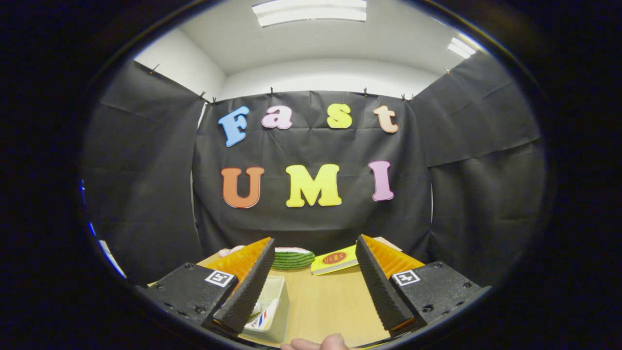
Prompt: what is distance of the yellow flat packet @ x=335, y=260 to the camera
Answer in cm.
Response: 67.3 cm

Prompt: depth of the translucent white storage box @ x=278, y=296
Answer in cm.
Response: 28.6 cm

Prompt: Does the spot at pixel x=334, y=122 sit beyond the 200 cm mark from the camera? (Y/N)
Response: N

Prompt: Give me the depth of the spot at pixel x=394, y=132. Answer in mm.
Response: 1116 mm

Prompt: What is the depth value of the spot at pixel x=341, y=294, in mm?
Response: 453 mm

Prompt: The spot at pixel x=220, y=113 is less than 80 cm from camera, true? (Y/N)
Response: N

